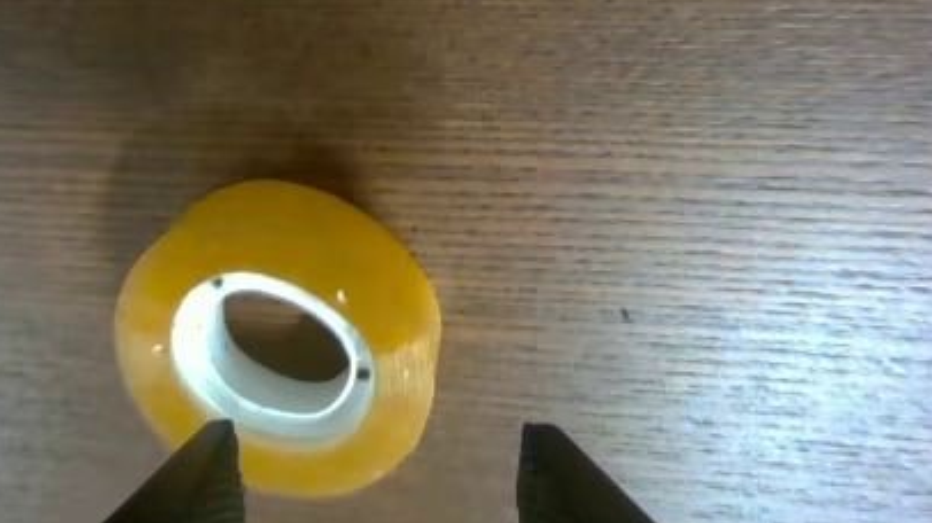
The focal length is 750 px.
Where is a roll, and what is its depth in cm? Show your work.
Location: (269, 239)
Edge pixels: (136, 265), (429, 408)
Apparent span = √((429 − 136)² + (408 − 265)²) = 326 px
Real span ≈ 5.7 cm
Depth = focal length × real span ÷ apparent span = 750 × 5.7 ÷ 326 = 13.1 cm
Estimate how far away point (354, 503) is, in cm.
16.0
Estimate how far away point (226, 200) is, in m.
0.13
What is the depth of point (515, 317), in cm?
14.1
